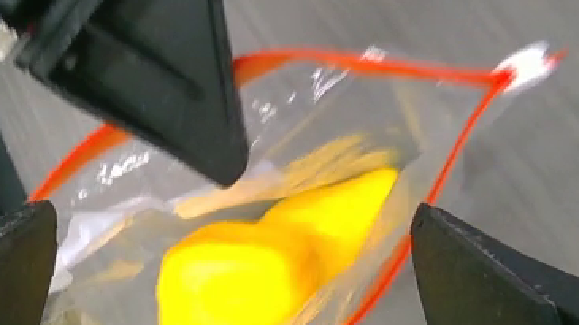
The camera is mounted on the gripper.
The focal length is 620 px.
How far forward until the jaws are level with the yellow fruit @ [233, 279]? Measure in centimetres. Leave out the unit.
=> 8.1
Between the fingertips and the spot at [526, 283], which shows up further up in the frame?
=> the fingertips
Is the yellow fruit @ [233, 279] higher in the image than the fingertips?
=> no
